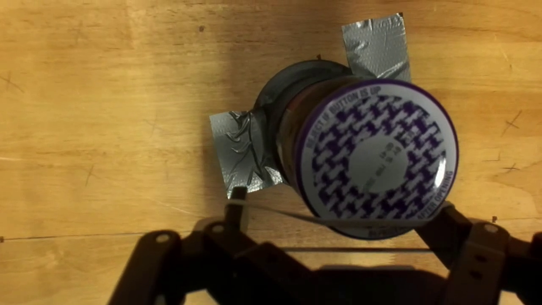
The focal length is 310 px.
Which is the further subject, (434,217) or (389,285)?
(434,217)

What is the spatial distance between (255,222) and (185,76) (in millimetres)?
133

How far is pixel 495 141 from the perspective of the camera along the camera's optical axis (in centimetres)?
26.1

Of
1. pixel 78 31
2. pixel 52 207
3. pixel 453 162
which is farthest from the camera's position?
pixel 52 207

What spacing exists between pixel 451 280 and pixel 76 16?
0.275 metres

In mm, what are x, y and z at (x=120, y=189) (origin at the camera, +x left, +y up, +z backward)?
(125, -29, -255)

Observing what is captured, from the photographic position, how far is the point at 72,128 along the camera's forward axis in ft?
0.801

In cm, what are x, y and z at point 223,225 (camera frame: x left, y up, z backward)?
(1.9, -2.7, -11.9)

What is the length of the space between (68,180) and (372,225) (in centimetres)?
24.2

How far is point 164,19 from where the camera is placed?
231 mm

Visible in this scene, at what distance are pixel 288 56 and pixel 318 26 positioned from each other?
0.103 feet

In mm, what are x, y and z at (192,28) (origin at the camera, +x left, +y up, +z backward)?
(60, 94, -233)

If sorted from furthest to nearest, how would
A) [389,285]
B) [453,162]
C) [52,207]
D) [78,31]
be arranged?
[52,207], [78,31], [453,162], [389,285]

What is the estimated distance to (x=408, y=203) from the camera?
124mm

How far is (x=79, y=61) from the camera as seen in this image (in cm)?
23.4

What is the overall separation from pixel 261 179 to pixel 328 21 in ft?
0.435

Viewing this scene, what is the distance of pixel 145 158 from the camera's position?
251mm

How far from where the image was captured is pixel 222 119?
0.247 meters

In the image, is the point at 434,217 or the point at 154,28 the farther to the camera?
the point at 154,28

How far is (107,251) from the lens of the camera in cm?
26.5

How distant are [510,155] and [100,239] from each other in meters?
0.354

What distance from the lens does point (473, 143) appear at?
260 millimetres

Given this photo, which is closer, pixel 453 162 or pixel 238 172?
pixel 453 162
